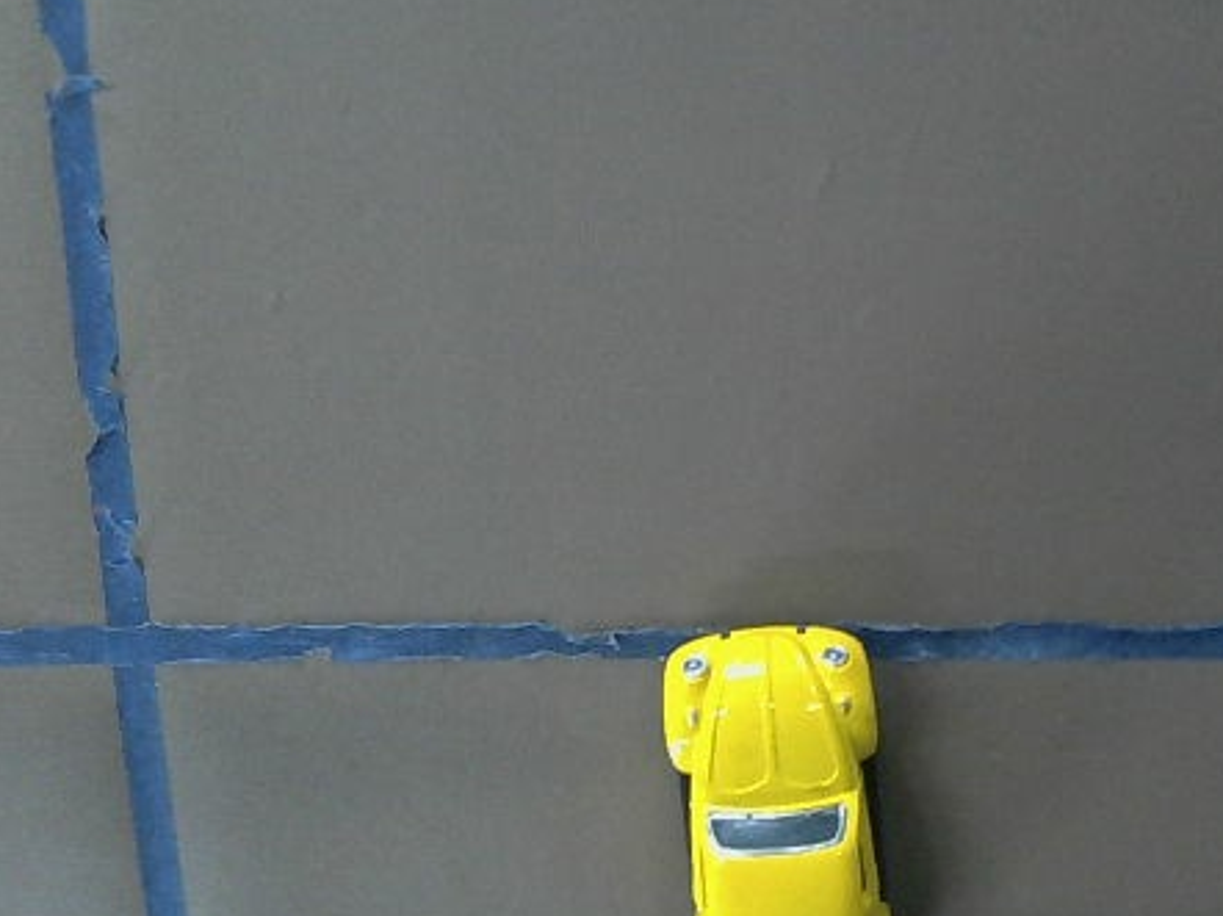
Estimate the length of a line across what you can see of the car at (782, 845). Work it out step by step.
Real size ≈ 4.1 cm
Edges: (689, 856), (876, 835)
Size in the image = √((876 - 689)² + (856 - 835)²) = 188 px
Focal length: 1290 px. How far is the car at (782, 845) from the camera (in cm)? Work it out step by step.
Distance from the camera = focal length · real size / size in the image = 1290 · 4.1 / 188 = 28.1 cm
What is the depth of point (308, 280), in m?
0.29
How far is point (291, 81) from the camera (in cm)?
27.9
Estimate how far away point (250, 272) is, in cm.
28.8
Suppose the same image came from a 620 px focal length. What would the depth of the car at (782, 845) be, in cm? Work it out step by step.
Distance from the camera = focal length · real size / size in the image = 620 · 4.1 / 188 = 13.5 cm
